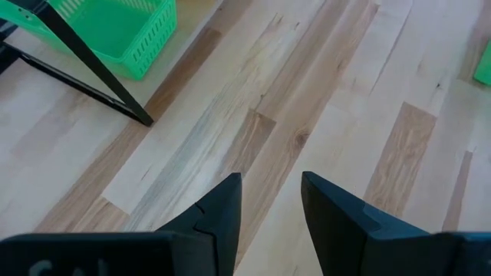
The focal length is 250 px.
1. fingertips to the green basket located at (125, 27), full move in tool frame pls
17.5cm to the left; 8.4cm up; 26.3cm forward.
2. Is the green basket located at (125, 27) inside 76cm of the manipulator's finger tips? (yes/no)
Yes.
